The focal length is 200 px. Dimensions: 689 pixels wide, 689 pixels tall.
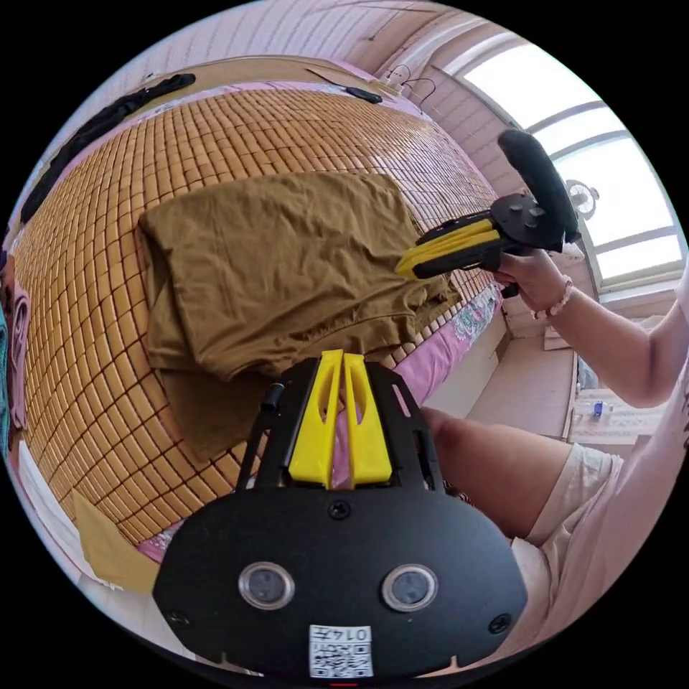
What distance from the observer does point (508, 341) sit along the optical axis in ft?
4.401

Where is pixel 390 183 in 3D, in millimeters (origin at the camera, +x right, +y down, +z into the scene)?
(75, -290, 272)

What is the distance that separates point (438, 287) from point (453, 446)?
282 millimetres

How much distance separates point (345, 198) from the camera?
233 millimetres

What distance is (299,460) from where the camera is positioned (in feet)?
0.207

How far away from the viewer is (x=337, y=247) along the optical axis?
222 mm

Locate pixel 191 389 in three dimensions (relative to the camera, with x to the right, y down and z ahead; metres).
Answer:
(-0.145, 0.035, 0.153)

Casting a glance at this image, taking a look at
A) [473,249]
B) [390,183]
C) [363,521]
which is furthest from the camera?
[390,183]

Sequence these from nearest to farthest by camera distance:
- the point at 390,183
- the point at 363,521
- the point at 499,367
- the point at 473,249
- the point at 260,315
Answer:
1. the point at 363,521
2. the point at 473,249
3. the point at 260,315
4. the point at 390,183
5. the point at 499,367

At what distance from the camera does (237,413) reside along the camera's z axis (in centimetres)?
16.9

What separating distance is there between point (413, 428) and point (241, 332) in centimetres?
17.1

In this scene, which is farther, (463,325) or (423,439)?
(463,325)

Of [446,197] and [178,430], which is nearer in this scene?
[178,430]

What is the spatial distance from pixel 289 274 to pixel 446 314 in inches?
9.64

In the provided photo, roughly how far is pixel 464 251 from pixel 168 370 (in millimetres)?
281

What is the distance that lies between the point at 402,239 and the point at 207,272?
26.0 centimetres

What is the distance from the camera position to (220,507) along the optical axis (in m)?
0.041

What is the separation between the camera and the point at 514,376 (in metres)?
1.045

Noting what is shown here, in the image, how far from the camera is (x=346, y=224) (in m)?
0.229

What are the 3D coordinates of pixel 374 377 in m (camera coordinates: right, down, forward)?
(0.013, 0.013, 0.099)

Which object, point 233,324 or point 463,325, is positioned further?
point 463,325

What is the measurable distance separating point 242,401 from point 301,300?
116 mm

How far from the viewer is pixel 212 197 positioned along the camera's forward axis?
155 millimetres
